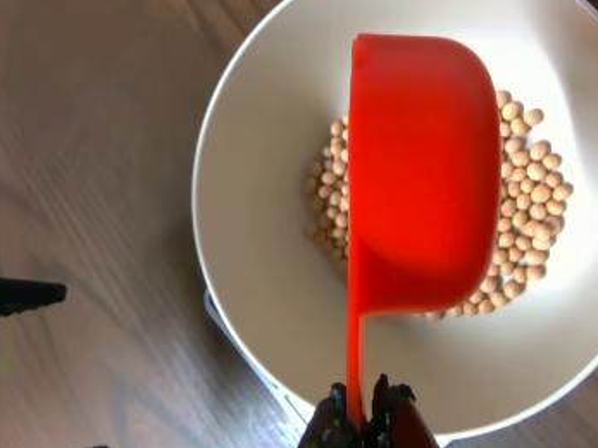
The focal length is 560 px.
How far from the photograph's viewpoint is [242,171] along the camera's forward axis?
0.788 ft

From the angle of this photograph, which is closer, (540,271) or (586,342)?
(586,342)

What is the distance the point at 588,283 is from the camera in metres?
0.192

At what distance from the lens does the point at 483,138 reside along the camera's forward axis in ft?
0.314

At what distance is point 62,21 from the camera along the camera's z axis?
41.3 cm

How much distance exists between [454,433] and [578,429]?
0.374ft

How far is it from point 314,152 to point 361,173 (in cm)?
17.3

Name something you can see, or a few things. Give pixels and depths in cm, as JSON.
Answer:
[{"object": "red scoop", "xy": [426, 164], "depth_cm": 9.3}]

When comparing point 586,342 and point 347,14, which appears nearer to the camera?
point 586,342

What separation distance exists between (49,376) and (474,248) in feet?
1.333

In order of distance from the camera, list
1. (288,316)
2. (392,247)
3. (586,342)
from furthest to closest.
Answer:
(288,316)
(586,342)
(392,247)

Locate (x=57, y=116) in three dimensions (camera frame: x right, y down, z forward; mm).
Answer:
(-170, -76, 416)

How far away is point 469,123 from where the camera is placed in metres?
0.095

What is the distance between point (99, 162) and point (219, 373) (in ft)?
0.546

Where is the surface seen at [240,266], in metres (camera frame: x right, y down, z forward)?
(-0.024, 0.018, 0.235)

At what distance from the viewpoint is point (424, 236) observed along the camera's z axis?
0.302 feet

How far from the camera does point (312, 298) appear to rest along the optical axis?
0.821 feet

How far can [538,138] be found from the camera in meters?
0.222
